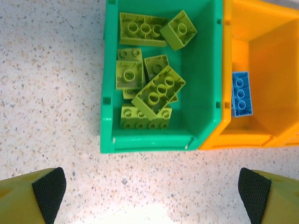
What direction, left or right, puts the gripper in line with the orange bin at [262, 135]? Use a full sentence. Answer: From the hand's current position, the orange bin at [262, 135] is to the right.
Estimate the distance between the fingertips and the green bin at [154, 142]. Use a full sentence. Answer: The green bin at [154, 142] lies roughly 11.6 centimetres from the fingertips.
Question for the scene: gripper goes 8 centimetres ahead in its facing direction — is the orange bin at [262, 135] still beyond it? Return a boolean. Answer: True
